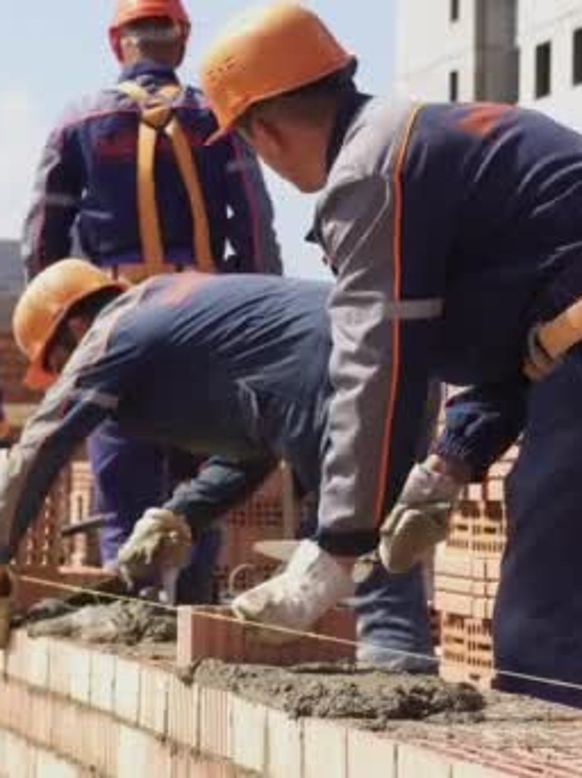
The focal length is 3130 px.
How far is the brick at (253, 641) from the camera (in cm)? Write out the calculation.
Edge pixels: (175, 636), (355, 636)
Physical span ≈ 29.8 cm
Span in the image = 355 − 175 = 180 px
Distance = focal length × physical span / span in the image = 3130 × 29.8 / 180 = 518.2 cm
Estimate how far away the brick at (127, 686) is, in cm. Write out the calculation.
Edge pixels: (126, 659), (127, 719)
Physical span ≈ 10.6 cm
Span in the image = √((127 − 126)² + (719 − 659)²) = 60 px
Distance = focal length × physical span / span in the image = 3130 × 10.6 / 60 = 553.0 cm
